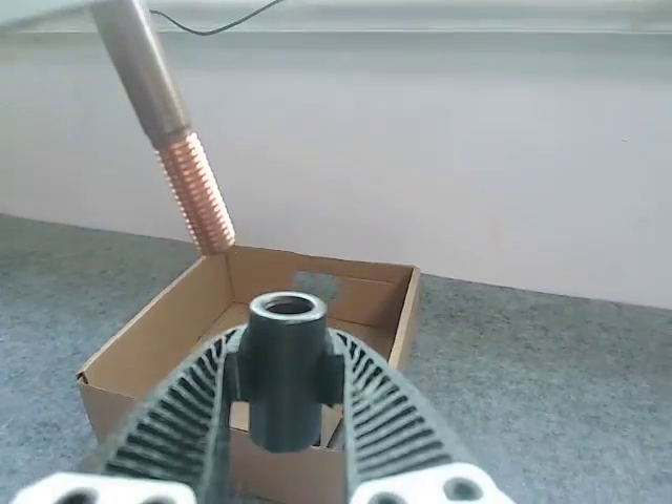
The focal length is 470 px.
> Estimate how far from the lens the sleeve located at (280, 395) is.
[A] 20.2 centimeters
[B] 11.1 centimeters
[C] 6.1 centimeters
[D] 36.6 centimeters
[B]
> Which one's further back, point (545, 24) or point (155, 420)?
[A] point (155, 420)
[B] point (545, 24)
[B]
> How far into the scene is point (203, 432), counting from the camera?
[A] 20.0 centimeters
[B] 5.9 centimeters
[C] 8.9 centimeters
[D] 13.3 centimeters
[C]
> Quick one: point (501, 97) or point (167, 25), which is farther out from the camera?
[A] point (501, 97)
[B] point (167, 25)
[B]
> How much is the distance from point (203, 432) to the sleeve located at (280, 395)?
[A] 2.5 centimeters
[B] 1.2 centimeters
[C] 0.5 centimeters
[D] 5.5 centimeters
[A]
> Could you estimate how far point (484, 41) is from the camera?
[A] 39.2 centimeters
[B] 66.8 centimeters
[A]
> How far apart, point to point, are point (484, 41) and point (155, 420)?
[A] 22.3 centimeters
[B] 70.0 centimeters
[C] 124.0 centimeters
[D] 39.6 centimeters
[D]
